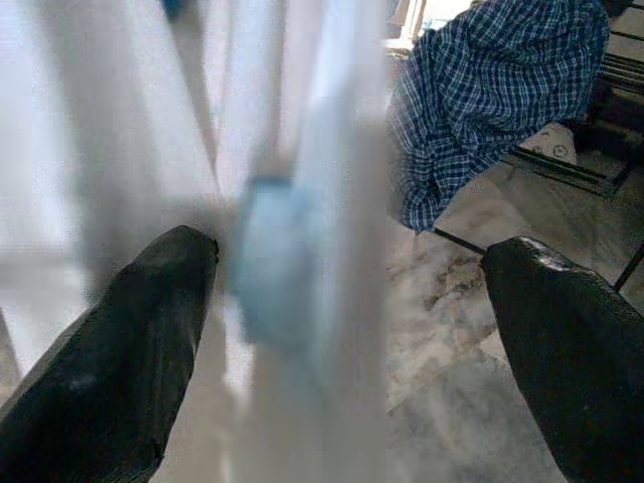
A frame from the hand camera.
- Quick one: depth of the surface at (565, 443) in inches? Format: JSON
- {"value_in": 2.7}
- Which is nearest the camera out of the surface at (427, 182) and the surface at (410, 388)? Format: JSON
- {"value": "surface at (427, 182)"}
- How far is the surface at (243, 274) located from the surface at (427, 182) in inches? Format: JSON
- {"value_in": 25.7}
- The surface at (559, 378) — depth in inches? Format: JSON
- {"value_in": 2.8}
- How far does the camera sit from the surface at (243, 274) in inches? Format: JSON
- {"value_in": 3.9}
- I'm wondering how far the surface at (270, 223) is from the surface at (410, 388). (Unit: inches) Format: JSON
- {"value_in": 33.3}
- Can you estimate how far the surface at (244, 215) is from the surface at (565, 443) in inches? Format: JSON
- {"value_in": 3.0}
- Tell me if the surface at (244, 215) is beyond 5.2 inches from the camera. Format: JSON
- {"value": false}
